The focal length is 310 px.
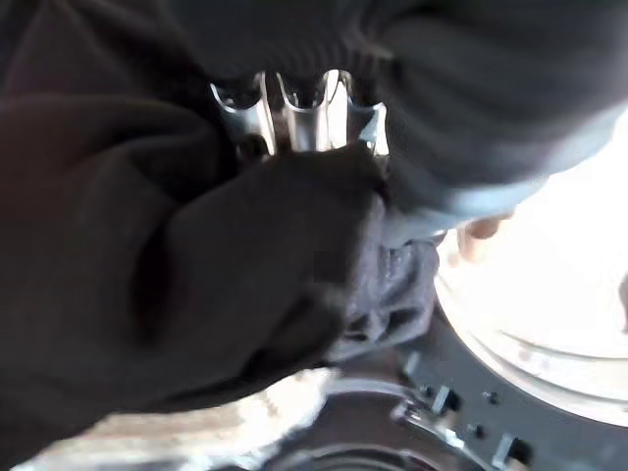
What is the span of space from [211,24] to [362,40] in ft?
0.108

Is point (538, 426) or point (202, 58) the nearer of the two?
point (202, 58)

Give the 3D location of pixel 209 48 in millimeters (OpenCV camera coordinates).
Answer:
(-26, -48, 72)

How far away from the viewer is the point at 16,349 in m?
0.080

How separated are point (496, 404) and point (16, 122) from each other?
339 mm

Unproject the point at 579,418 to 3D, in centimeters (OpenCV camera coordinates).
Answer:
(19.2, 12.3, 22.8)

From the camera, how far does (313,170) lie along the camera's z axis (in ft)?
0.290

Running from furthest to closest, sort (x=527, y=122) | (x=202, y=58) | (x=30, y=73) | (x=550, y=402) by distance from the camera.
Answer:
1. (x=550, y=402)
2. (x=30, y=73)
3. (x=202, y=58)
4. (x=527, y=122)

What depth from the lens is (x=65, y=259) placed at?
0.080 metres

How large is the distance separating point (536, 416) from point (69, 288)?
314 millimetres

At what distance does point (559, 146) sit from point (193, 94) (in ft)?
0.330

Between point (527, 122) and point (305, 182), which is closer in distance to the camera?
point (527, 122)

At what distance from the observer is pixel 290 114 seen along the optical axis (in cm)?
9.8

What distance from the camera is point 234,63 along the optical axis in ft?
0.246

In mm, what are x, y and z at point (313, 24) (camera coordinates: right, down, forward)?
(-2, -46, 62)

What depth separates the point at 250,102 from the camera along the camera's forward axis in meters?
0.091

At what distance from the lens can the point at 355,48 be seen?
0.064m

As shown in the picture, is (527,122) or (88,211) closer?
(527,122)

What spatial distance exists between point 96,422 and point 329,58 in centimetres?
13.3

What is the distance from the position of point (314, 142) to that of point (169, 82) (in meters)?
0.051

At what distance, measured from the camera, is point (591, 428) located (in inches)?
8.80

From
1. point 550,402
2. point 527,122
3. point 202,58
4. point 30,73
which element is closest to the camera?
point 527,122

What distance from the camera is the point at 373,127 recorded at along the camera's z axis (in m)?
0.104
